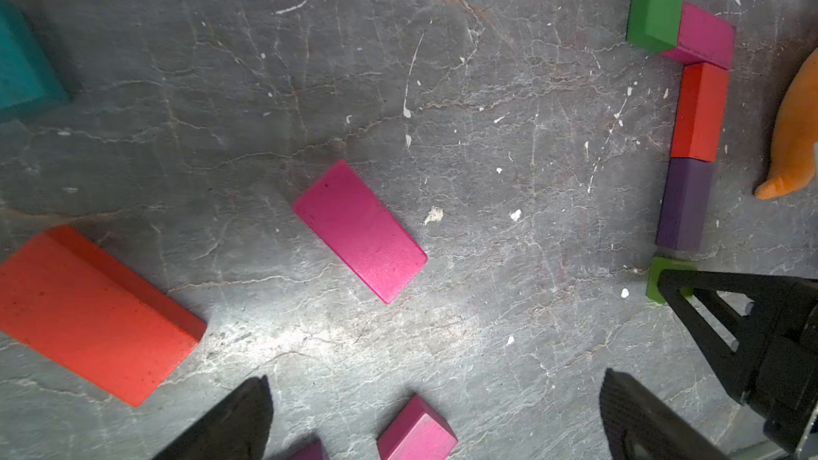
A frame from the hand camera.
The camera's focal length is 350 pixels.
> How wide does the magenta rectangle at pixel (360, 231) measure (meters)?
Close to 0.03 m.
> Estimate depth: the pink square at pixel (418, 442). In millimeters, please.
It's roughly 175 mm from the lens.
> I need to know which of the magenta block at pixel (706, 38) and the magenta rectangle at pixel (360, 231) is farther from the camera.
The magenta block is further.
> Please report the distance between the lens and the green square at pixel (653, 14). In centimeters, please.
It's about 21 cm away.
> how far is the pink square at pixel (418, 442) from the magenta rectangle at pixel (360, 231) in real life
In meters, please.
I get 0.11 m.
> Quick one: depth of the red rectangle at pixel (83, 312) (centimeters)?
Looks like 12 cm.
